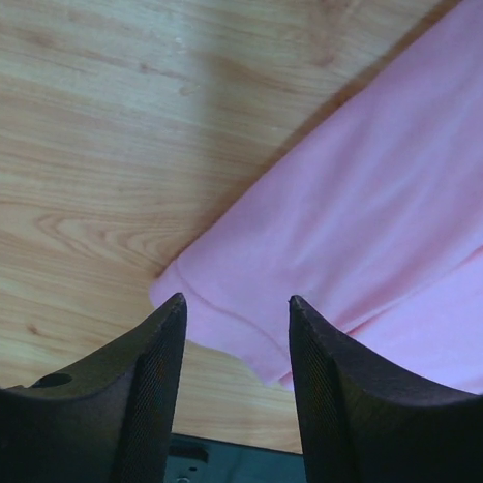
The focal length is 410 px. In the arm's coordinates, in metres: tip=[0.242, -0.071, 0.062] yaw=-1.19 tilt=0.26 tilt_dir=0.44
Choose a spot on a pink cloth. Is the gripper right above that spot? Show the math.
Pink cloth: at (413, 217)
Spot straight below the gripper: (239, 231)
Gap right in the image ~ 0.080 m
Gap up in the image ~ 0.010 m
Image right, in the arm's axes = (cos(yaw), sin(yaw)) = (cos(-1.19), sin(-1.19)) = (0.372, -0.928)
Image up, in the arm's axes = (-sin(yaw), cos(yaw)) = (0.928, 0.372)
Move = gap right * image right + gap up * image up = 0.080 * (0.372, -0.928) + 0.010 * (0.928, 0.372) = (0.039, -0.071) m
Goal = tip + move = (0.242, -0.071) + (0.039, -0.071) = (0.281, -0.142) m
Length of the move = sqrt(0.039**2 + (-0.071)**2) = 0.081 m
Lined up (within 0.02 m)? 0.081 >= 0.02, so no
